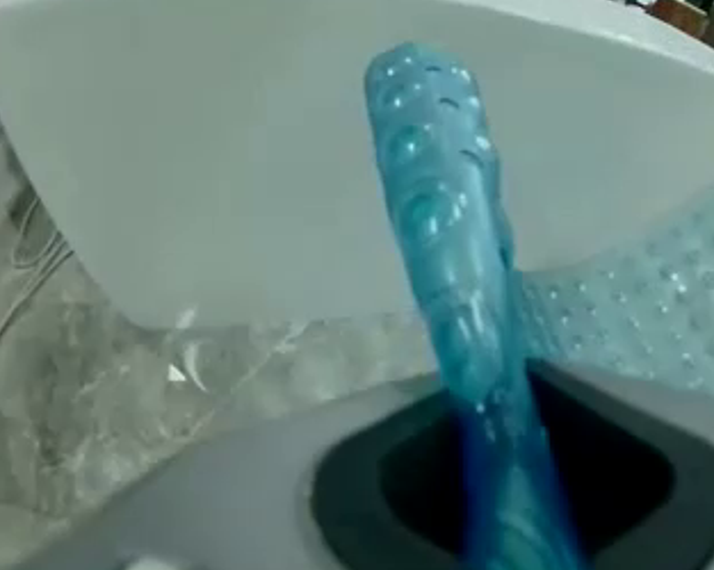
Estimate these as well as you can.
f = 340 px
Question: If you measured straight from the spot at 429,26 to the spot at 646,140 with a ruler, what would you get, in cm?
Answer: 38 centimetres

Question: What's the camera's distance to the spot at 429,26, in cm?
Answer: 26 centimetres

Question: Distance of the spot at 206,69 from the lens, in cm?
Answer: 31 centimetres

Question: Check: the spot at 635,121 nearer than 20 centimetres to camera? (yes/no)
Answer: no

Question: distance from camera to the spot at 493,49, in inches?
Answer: 11 inches

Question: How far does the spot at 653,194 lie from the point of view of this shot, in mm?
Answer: 451 millimetres

